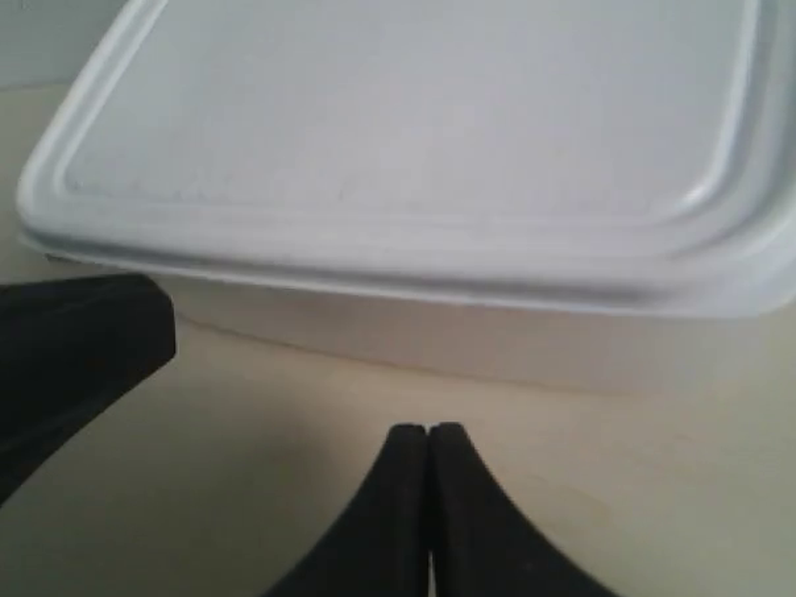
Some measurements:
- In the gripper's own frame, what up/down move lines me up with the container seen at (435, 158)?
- 0.052 m up.
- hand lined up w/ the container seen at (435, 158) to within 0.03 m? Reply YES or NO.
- NO
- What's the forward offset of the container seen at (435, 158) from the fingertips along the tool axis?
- Approx. 0.037 m.
